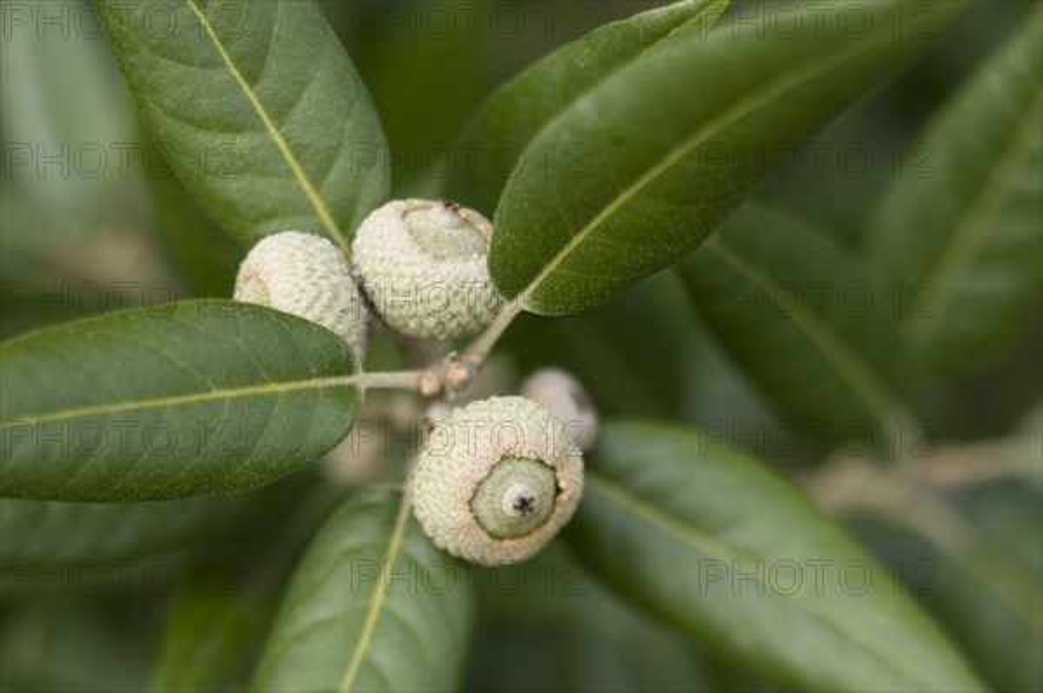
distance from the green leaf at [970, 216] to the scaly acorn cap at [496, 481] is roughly seven centimetres
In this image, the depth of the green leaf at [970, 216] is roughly twenty centimetres.
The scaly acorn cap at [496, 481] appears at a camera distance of sixteen centimetres.
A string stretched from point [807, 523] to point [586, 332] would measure five centimetres.
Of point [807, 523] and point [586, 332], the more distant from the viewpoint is point [586, 332].
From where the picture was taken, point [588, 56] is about sixteen centimetres away.
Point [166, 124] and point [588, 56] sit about four centimetres from each other.
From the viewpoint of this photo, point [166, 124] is sixteen centimetres away.
